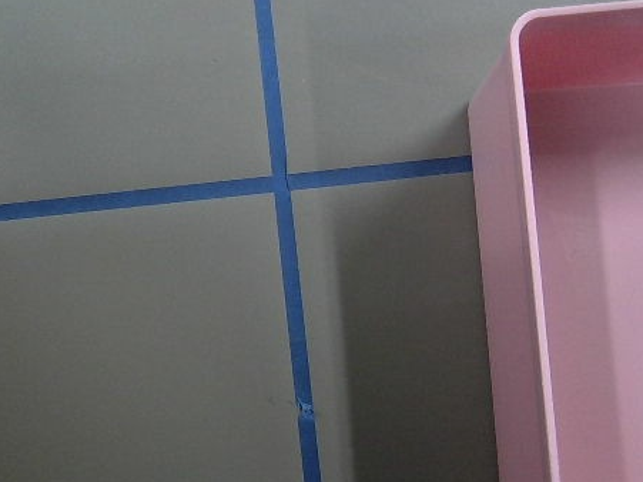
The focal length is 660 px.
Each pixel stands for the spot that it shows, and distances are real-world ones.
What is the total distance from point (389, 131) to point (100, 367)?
0.222 meters

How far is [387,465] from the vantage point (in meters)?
0.390

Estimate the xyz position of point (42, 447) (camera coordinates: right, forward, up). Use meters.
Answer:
(-0.165, 0.379, -0.122)

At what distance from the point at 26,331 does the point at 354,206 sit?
0.687ft

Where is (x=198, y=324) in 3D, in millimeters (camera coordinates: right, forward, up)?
(-73, 389, -50)

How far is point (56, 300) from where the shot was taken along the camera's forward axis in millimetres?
385

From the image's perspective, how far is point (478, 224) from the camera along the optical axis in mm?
396

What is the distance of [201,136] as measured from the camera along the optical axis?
39.5 centimetres

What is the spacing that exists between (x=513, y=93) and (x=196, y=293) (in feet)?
0.673

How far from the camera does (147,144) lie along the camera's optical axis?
0.393 metres

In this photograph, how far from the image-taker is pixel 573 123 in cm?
40.4

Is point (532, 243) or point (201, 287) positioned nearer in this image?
point (532, 243)

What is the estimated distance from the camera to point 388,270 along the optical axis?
39.7 centimetres

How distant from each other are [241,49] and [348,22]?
0.066m

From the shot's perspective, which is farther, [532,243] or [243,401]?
[243,401]

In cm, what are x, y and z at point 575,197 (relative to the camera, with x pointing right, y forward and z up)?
(14.8, 40.1, 2.5)

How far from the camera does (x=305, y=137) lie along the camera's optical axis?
0.398 metres

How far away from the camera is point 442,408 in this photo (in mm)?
394

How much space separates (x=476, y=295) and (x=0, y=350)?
11.20 inches

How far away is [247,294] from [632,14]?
24.1 centimetres

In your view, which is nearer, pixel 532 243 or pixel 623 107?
pixel 532 243
